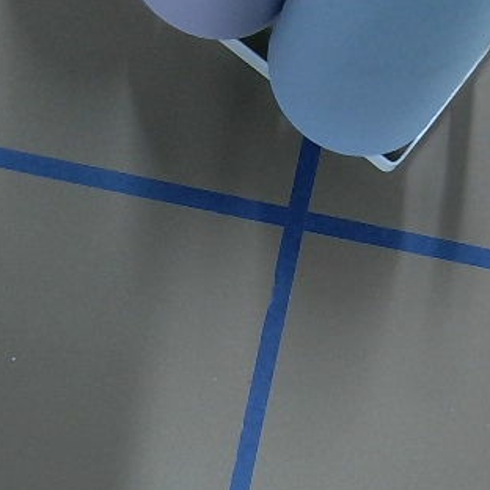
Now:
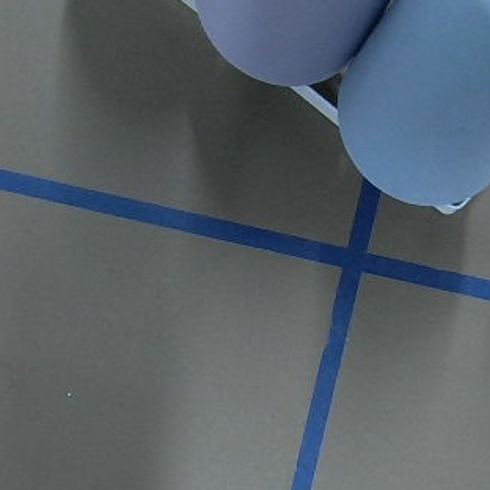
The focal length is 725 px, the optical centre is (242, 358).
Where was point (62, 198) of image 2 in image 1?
[1, 162]
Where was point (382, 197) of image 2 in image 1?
[321, 155]
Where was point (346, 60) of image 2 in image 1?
[273, 12]
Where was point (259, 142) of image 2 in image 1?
[198, 102]
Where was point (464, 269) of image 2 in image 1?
[404, 226]
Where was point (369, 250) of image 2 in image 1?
[310, 209]
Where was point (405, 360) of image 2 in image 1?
[348, 317]
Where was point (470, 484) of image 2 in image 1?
[415, 439]
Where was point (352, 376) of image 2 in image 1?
[296, 334]
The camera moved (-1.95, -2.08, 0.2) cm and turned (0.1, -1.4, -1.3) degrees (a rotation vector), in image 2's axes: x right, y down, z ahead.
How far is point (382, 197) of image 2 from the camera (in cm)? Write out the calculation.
Match in image 1: (321, 155)
Lens distortion: small
With the camera's turn undone = (321, 155) rotated by (-0.1, 1.4, 1.3) degrees = (344, 158)
Shift in y = 158 - 197 = -39 px
Pixels from centre = 158 - 358 = -200 px
Depth = (focal length × move down - pixels from centre × move ahead) / shift = (725 × (-2.08) - (-200) × 0.2) / (-39) = (-1508 - (-40)) / (-39) = -1468 / (-39) = 37.6 cm
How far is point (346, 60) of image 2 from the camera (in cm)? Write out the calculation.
Match in image 1: (273, 12)
Lens distortion: small
With the camera's turn undone = (273, 12) rotated by (-0.1, 1.4, 1.3) degrees = (299, 14)
Shift in x = 299 - 346 = -47 px
Pixels from centre = 299 - 242 = 57 px
Depth = (focal length × move right - pixels from centre × move ahead) / shift = (725 × (-1.95) - 57 × 0.2) / (-47) = (-1413.75 - 11.4) / (-47) = -1425.15 / (-47) = 30.3 cm
